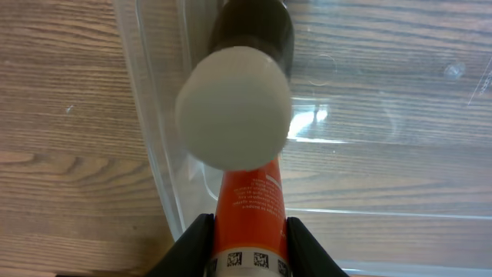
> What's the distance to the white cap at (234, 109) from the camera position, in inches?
The white cap at (234, 109) sits about 2.2 inches away.
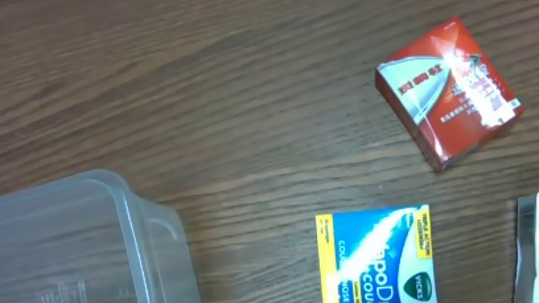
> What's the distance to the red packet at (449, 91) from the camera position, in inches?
The red packet at (449, 91) sits about 12.1 inches away.
